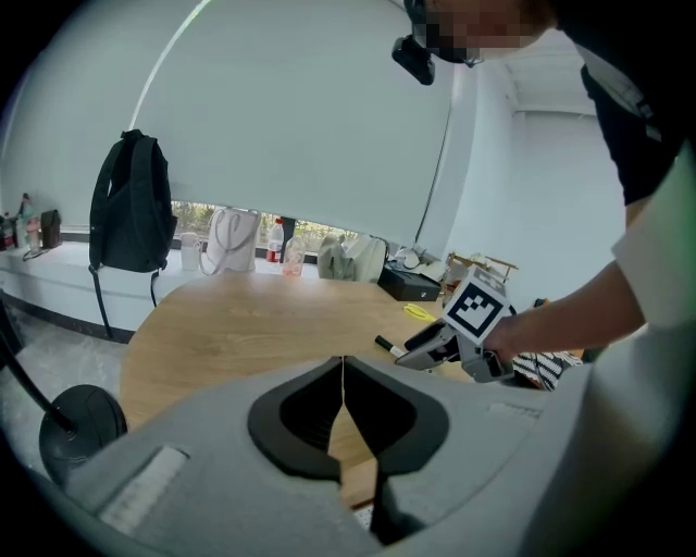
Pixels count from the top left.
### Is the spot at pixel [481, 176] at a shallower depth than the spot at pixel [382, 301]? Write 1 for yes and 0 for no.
0

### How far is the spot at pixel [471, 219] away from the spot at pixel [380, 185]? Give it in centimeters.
76 centimeters.

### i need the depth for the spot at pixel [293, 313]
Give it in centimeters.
35 centimeters.

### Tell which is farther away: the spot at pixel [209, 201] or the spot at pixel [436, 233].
The spot at pixel [436, 233].

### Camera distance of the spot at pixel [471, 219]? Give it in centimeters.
102 centimeters.

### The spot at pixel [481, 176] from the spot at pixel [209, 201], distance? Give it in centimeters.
169 centimeters.

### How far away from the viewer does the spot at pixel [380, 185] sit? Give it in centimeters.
88 centimeters.

